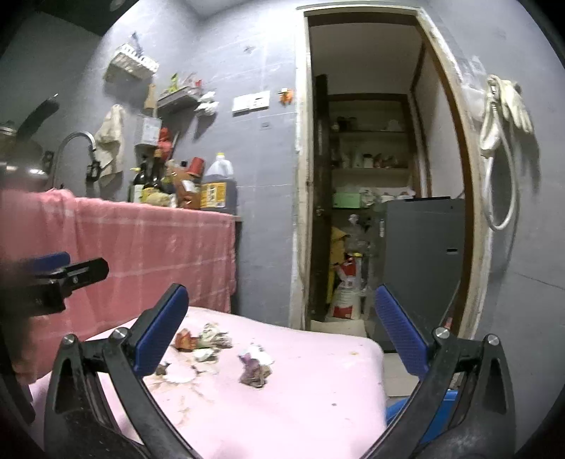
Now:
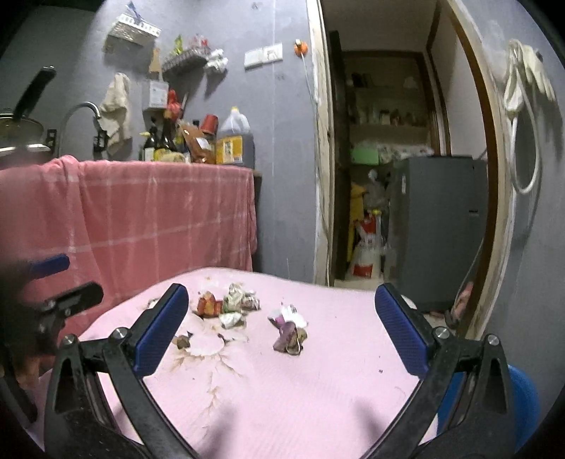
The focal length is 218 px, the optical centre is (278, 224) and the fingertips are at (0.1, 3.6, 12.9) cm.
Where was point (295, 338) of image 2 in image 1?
[258, 373]
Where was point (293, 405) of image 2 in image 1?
[253, 427]
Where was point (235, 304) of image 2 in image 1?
[208, 341]
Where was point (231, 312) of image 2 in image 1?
[205, 348]
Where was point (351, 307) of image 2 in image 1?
[315, 349]
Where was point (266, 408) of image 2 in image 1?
[229, 427]
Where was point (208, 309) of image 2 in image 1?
[184, 344]
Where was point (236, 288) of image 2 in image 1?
[210, 327]
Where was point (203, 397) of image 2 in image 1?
[175, 414]
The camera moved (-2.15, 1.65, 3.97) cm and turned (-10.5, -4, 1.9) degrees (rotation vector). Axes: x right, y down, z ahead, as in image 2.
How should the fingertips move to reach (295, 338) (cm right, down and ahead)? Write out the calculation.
Match in image 1: (258, 373)
Lens distortion: too large to triangulate
Depth ~ 22.8 cm
Right of the camera ~ 2.0 cm
Down from the camera ~ 13.3 cm
From the fingertips = (right, down, depth) - fingertips = (2.0, 13.3, 22.8) - (0.1, 3.6, 12.9) = (1.9, 9.7, 9.9) cm
Would closing now pinch that exact spot? no
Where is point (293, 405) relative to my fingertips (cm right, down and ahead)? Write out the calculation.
Match in image 1: (253, 427)
Lens distortion: too large to triangulate
Depth ~ 13.8 cm
Right of the camera ~ 1.4 cm
Down from the camera ~ 15.7 cm
From the fingertips = (right, down, depth) - fingertips = (1.4, 15.7, 13.8) - (0.1, 3.6, 12.9) = (1.3, 12.1, 0.9) cm
Would closing now pinch that exact spot? no
